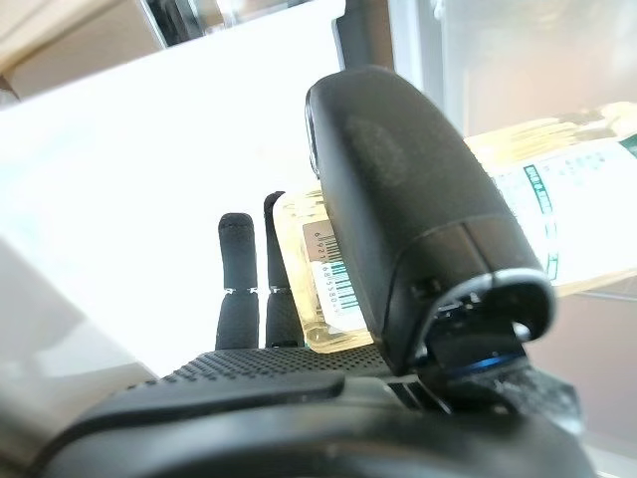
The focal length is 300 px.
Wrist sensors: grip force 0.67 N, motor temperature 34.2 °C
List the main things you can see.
Black gripper, clear yellowish labelled container with a barcode, two black strips, white surface
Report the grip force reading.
0.67 N
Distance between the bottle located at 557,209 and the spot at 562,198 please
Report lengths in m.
0.004 metres
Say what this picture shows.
A black gripper is positioned over a clear, yellowish container with a barcode and a white and green label, against a bright white surface.
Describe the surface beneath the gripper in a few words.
A bright white, overexposed surface
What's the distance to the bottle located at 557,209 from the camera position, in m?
0.092 metres
